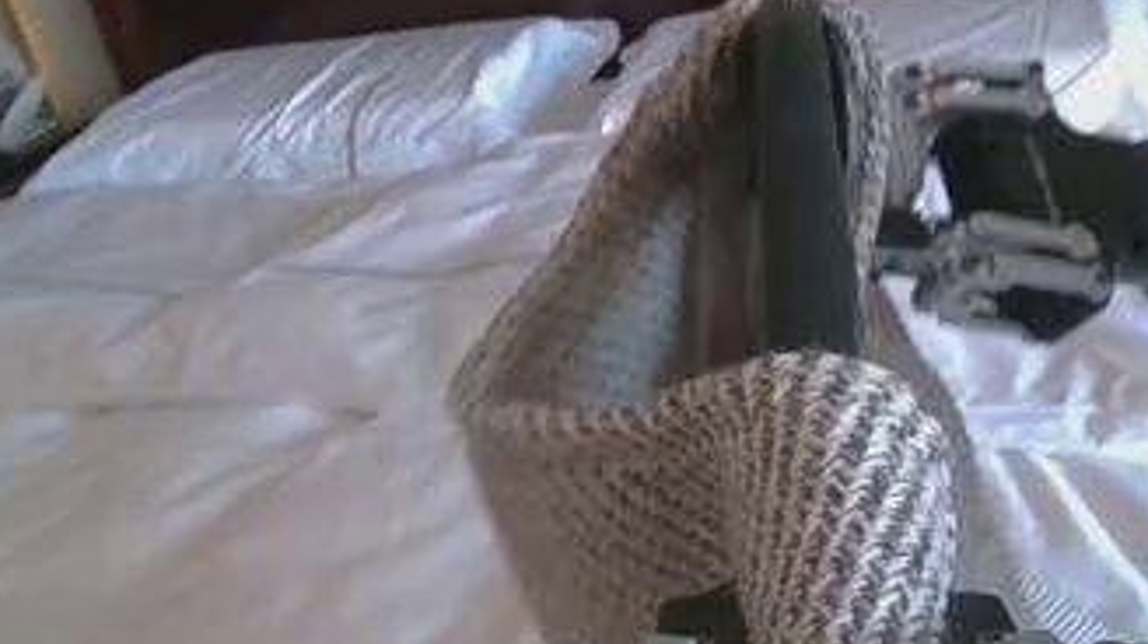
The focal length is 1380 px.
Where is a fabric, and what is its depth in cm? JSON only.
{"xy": [404, 99], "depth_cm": 191.6}
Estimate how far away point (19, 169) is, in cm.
219.0
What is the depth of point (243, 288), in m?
1.380
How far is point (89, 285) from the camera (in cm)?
151.5
